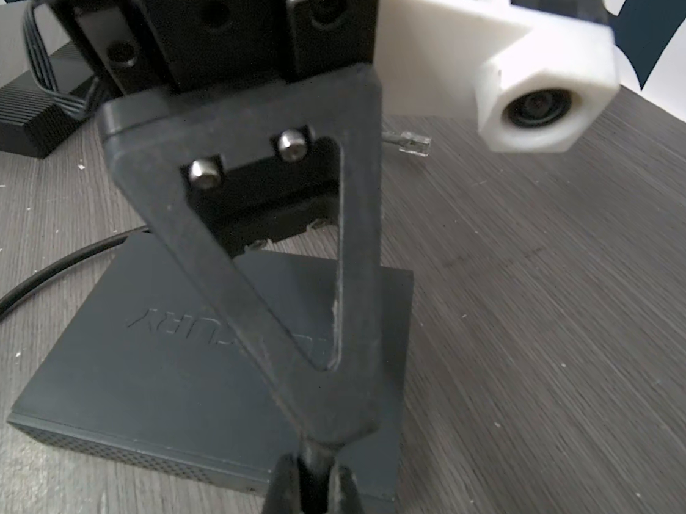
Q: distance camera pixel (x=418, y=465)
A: About 17.6 cm
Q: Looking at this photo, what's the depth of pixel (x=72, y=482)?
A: About 17.5 cm
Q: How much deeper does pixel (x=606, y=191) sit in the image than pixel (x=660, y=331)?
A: About 6.7 cm
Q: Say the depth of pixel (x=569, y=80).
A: About 11.3 cm
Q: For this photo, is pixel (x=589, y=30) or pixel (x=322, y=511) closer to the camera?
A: Pixel (x=322, y=511)
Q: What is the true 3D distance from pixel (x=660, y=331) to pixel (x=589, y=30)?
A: About 16.7 cm
